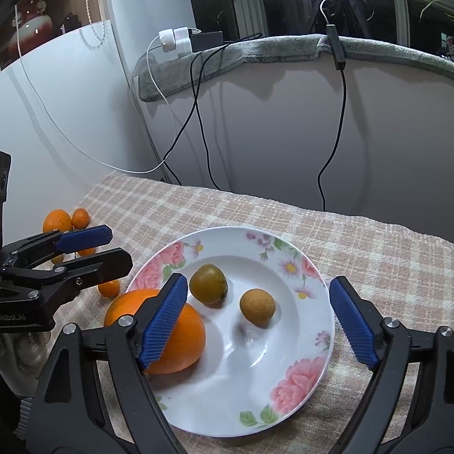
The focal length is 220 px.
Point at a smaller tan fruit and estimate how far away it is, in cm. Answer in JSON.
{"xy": [257, 306], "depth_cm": 15.1}
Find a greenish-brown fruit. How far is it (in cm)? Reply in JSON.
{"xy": [209, 285], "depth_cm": 16.7}
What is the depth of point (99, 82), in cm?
32.4
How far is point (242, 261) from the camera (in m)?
0.19
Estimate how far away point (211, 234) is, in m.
0.20
